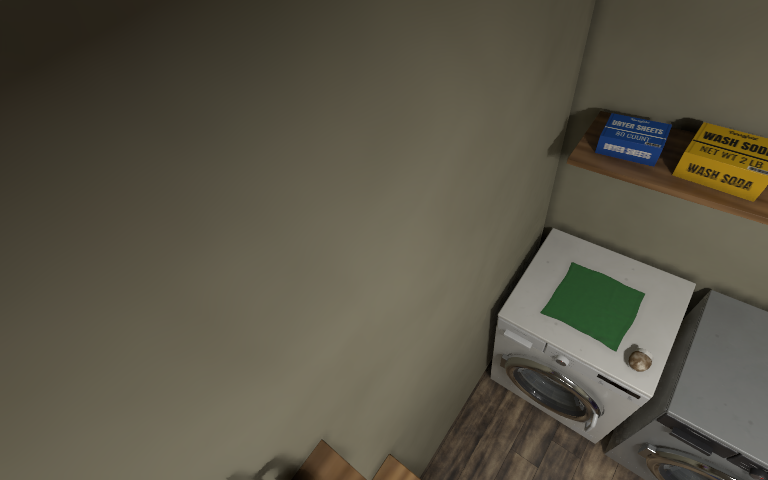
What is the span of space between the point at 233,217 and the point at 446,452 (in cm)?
214.1

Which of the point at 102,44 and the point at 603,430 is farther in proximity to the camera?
the point at 603,430

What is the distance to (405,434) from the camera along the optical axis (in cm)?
147.8

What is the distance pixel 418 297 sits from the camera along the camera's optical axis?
1007mm

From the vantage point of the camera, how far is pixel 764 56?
1.024m

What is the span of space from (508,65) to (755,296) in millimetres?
1473

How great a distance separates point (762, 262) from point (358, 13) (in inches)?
67.66

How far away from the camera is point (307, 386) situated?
73.9cm

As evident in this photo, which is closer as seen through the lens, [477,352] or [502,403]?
[477,352]

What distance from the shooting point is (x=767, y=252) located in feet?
4.530

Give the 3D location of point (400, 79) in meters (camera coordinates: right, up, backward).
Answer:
(0.024, 0.238, -0.585)

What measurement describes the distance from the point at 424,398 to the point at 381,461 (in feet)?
0.862

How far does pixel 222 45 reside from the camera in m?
0.359

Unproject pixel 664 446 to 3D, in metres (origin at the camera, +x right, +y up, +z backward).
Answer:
(1.121, -0.826, -1.578)

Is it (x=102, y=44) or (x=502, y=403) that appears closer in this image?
(x=102, y=44)

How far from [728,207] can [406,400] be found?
3.558 feet

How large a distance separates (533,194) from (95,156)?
1.473m

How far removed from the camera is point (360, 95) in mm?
530

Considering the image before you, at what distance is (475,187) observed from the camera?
1.010 meters

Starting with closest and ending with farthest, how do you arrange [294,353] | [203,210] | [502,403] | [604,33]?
1. [203,210]
2. [294,353]
3. [604,33]
4. [502,403]

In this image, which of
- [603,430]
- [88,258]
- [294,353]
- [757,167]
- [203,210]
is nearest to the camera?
[88,258]

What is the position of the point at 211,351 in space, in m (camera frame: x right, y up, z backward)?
(-0.220, -0.143, -0.504)

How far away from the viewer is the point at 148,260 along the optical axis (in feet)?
1.268
